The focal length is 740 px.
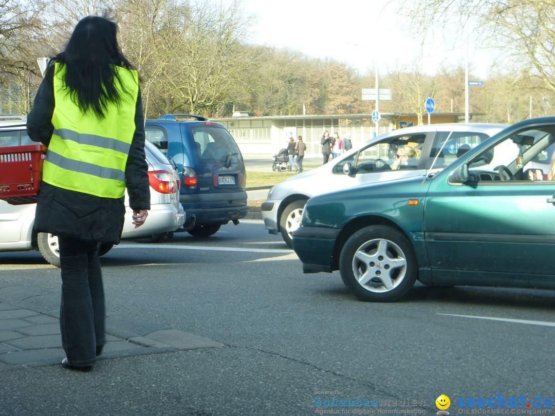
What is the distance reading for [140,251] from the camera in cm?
1051

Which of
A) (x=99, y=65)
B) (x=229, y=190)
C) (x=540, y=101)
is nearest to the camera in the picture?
(x=99, y=65)

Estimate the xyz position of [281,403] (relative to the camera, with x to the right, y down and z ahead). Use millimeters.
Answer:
(22, 963, 3635)

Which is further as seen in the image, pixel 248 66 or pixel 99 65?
pixel 248 66

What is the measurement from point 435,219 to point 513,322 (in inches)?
42.4

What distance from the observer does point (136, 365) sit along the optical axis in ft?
13.8

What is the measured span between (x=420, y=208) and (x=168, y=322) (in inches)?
91.0

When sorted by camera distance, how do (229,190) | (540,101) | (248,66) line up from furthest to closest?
1. (540,101)
2. (248,66)
3. (229,190)

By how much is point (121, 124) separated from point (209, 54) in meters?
30.6

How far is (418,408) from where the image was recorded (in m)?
3.60

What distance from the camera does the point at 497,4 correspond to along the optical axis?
19.7 m

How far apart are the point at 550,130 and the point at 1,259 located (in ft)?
23.0

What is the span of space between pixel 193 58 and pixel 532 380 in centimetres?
3063

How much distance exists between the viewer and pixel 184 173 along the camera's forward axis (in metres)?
11.2

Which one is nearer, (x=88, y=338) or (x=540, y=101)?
(x=88, y=338)

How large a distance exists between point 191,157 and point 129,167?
7.29 m

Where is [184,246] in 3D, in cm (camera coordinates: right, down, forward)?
(-139, 57, 1109)

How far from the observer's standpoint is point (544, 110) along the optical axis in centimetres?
6800

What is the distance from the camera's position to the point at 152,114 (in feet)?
125

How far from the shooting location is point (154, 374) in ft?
13.3

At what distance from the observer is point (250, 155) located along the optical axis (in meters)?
66.8

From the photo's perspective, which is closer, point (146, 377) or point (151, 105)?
point (146, 377)

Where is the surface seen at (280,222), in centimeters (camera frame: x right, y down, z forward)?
(4, 21, 1102)
